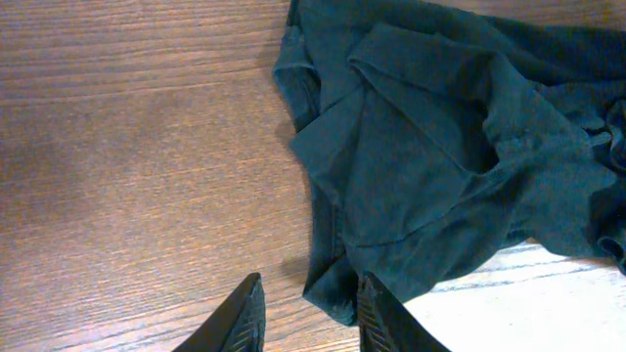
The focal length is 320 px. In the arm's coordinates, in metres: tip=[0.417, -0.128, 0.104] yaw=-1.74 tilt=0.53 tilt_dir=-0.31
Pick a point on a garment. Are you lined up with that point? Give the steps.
Garment: at (457, 106)
Where the gripper would land: (297, 240)
Gap right in the picture ≈ 0.102 m
Gap up in the picture ≈ 0.090 m
Picture right, in the arm's axes = (cos(yaw), sin(yaw)) = (cos(-1.74), sin(-1.74)) = (-0.168, -0.986)
Picture up, in the arm's axes = (-sin(yaw), cos(yaw)) = (0.986, -0.168)
Move = gap right × picture right + gap up × picture up = 0.102 × (-0.168, -0.986) + 0.090 × (0.986, -0.168) = (0.072, -0.116) m
Goal = tip + move = (0.417, -0.128) + (0.072, -0.116) = (0.489, -0.244) m
Length of the move = √(0.072² + (-0.116)²) = 0.137 m
Lined up (within 0.02 m)? 0.137 ≥ 0.02, so no
